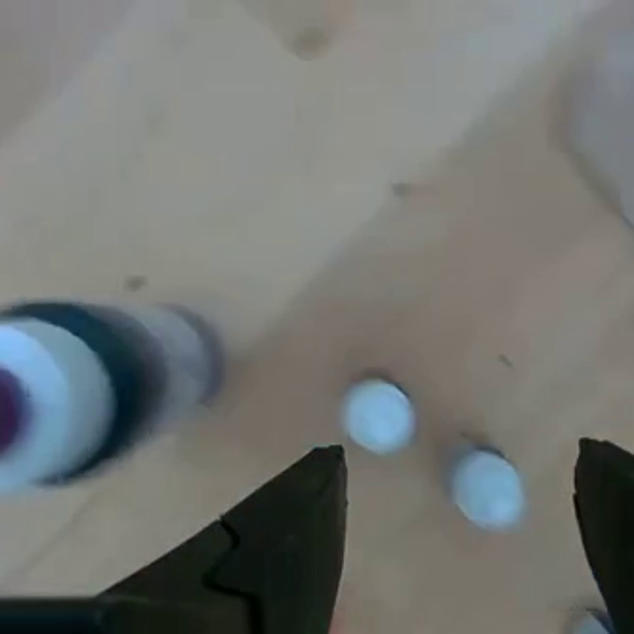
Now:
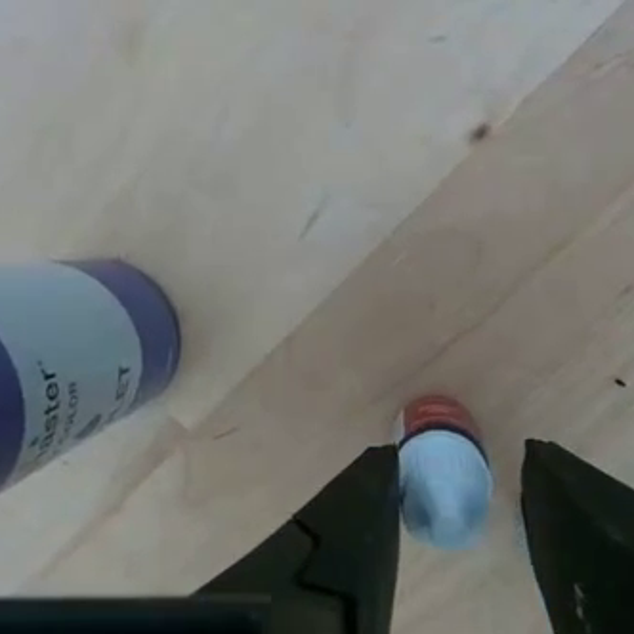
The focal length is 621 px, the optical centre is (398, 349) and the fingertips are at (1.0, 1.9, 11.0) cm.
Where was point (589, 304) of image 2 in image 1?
[478, 308]
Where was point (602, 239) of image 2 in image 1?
[487, 263]
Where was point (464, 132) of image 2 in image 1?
[388, 187]
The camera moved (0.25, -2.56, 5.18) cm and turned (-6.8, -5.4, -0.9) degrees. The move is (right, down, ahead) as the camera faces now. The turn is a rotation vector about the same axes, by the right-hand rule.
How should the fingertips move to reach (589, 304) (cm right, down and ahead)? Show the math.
Match in image 1: (478, 308)
Lens distortion: small
With the camera's turn undone = (478, 308) rotated by (6.8, 5.4, 0.9) degrees = (541, 233)
Parallax in y = 233 - 304 = -71 px
Pixels from centre = 233 - 349 = -116 px
Depth = (focal length × move down - pixels from centre × move ahead) / parallax = (621 × (-2.56) - (-116) × 5.18) / (-71) = (-1589.76 - (-600.88)) / (-71) = -988.88 / (-71) = 13.9 cm
Right of the camera = (x - centre x) × depth / focal length = (589 - 398) × 13.9 / 621 = 4.3 cm
Down from the camera = (y - centre y) × depth / focal length = (304 - 349) × 13.9 / 621 = -1.0 cm
From the fingertips = (right, down, depth) - fingertips = (4.3, -1.0, 13.9) - (1.0, 1.9, 11.0) = (3.3, -2.9, 2.9) cm
Between the fingers? no
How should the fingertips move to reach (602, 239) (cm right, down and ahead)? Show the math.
Match in image 1: (487, 263)
Lens distortion: small
With the camera's turn undone = (487, 263) rotated by (6.8, 5.4, 0.9) degrees = (553, 186)
Parallax in y = 186 - 239 = -53 px
Pixels from centre = 186 - 349 = -163 px
Depth = (focal length × move down - pixels from centre × move ahead) / parallax = (621 × (-2.56) - (-163) × 5.18) / (-53) = (-1589.76 - (-844.34)) / (-53) = -745.42 / (-53) = 14.1 cm
Right of the camera = (x - centre x) × depth / focal length = (602 - 398) × 14.1 / 621 = 4.6 cm
Down from the camera = (y - centre y) × depth / focal length = (239 - 349) × 14.1 / 621 = -2.5 cm
From the fingertips = (right, down, depth) - fingertips = (4.6, -2.5, 14.1) - (1.0, 1.9, 11.0) = (3.6, -4.4, 3.1) cm
Between the fingers? no
